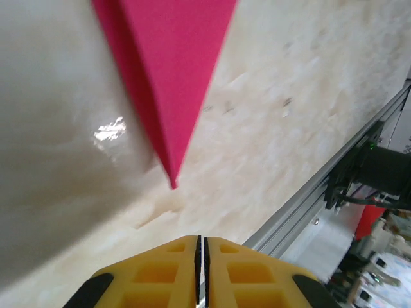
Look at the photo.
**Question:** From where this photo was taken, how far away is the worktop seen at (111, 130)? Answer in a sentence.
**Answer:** The camera is 8.8 cm from the worktop seen at (111, 130).

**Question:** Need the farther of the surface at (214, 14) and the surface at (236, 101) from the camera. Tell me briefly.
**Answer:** The surface at (236, 101), I'd say.

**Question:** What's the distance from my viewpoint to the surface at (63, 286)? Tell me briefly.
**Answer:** Looks like 9.6 cm.

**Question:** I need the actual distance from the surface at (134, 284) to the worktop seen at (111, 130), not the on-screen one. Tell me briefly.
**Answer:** Around 5.1 cm.

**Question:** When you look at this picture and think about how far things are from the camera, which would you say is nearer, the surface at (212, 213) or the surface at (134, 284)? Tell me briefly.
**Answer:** Closer: the surface at (134, 284)

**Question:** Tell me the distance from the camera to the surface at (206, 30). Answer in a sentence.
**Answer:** The surface at (206, 30) sits about 9.7 cm away.

